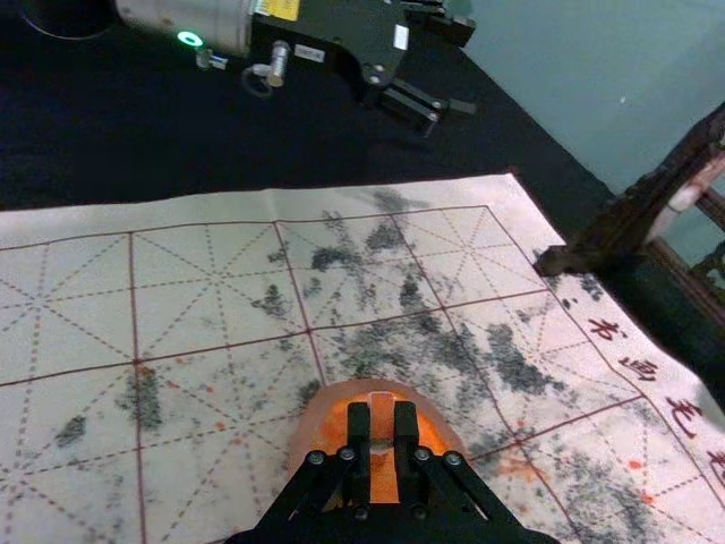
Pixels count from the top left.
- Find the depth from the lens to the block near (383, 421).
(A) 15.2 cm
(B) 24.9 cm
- A
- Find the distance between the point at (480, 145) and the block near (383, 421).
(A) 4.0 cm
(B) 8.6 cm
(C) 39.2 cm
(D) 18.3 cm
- C
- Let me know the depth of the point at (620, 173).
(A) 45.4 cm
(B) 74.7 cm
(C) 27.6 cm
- A
